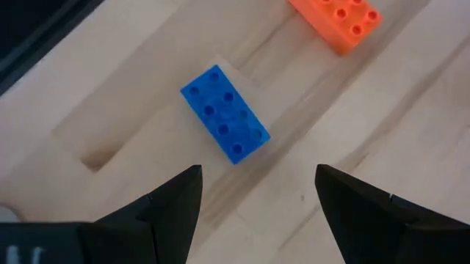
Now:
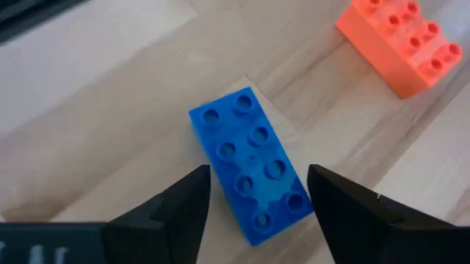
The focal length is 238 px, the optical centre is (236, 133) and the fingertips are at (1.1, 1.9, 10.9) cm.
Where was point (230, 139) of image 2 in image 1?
[209, 104]
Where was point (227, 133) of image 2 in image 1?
[206, 100]
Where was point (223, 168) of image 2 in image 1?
[208, 122]
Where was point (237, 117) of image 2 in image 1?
[211, 88]
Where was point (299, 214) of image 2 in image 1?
[260, 141]
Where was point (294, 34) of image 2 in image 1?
[255, 12]
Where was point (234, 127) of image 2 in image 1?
[210, 95]
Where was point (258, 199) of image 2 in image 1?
[233, 136]
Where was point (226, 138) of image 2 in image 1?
[206, 104]
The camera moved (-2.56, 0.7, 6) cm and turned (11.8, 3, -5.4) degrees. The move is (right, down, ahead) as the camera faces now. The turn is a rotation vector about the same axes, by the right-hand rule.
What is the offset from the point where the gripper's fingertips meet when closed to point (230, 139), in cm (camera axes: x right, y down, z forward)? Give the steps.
Match in image 1: (209, 104)
Lens distortion: small
With the camera's turn undone = (209, 104) rotated by (-11.8, -3, 5.4) degrees = (197, 150)
Disparity in x = 197 - 230 = -33 px
Pixels from centre = 197 - 236 = -39 px
Depth = (focal length * move right - pixels from centre * move ahead) / disparity = (238 * (-2.56) - (-39) * 6) / (-33) = (-609.28 - (-234)) / (-33) = -375.28 / (-33) = 11.4 cm
Right of the camera = (x - centre x) * depth / focal length = (230 - 236) * 11.4 / 238 = -0.3 cm
Down from the camera = (y - centre y) * depth / focal length = (139 - 133) * 11.4 / 238 = 0.3 cm
From the fingertips = (right, down, depth) - fingertips = (-0.3, 0.3, 11.4) - (1.1, 1.9, 10.9) = (-1.4, -1.6, 0.5) cm
Between the fingers? maybe
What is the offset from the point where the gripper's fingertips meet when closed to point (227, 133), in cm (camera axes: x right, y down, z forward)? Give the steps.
Match in image 1: (206, 100)
Lens distortion: small
With the camera's turn undone = (206, 100) rotated by (-11.8, -3, 5.4) degrees = (194, 146)
Disparity in x = 194 - 227 = -33 px
Pixels from centre = 194 - 236 = -42 px
Depth = (focal length * move right - pixels from centre * move ahead) / disparity = (238 * (-2.56) - (-42) * 6) / (-33) = (-609.28 - (-252)) / (-33) = -357.28 / (-33) = 10.8 cm
Right of the camera = (x - centre x) * depth / focal length = (227 - 236) * 10.8 / 238 = -0.4 cm
Down from the camera = (y - centre y) * depth / focal length = (133 - 133) * 10.8 / 238 = 0.0 cm
From the fingertips = (right, down, depth) - fingertips = (-0.4, 0.0, 10.8) - (1.1, 1.9, 10.9) = (-1.5, -1.9, -0.1) cm
Between the fingers? no
